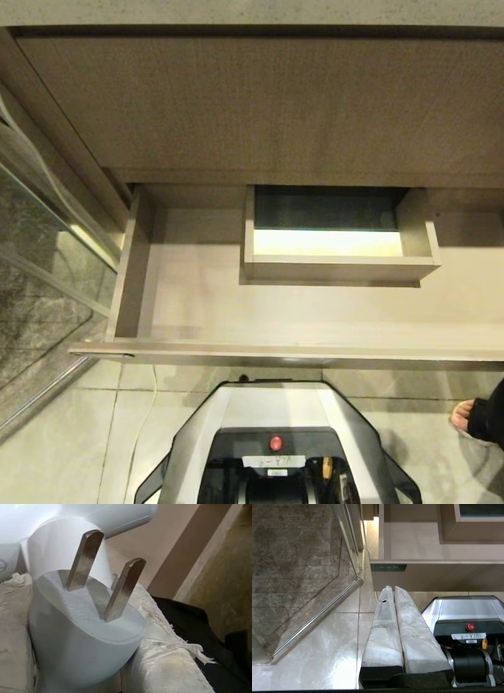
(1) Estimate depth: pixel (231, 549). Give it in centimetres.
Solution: 88 cm
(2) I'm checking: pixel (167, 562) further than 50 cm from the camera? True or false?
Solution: True
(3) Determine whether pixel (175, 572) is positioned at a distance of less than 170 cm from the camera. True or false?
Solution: True
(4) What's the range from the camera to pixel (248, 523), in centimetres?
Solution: 88 cm
